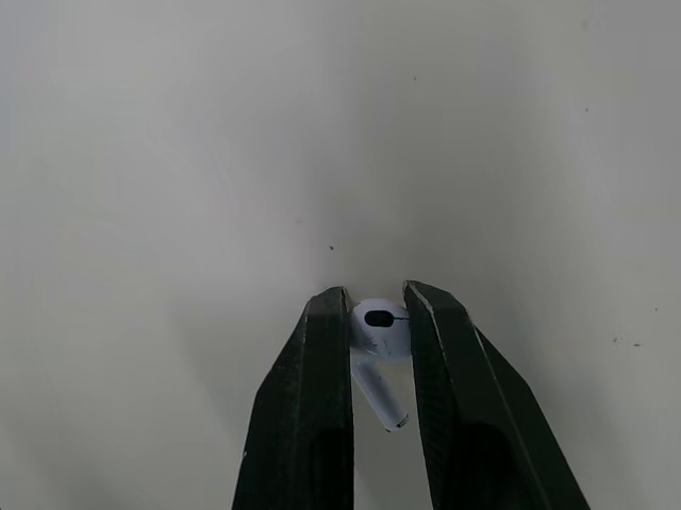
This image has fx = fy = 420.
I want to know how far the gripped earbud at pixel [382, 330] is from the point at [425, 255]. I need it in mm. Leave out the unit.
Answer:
21
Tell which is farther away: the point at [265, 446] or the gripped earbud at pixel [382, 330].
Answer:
gripped earbud at pixel [382, 330]
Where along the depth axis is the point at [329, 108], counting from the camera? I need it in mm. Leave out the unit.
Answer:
91
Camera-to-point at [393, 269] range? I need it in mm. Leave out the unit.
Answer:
99
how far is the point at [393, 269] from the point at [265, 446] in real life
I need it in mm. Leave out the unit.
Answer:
52
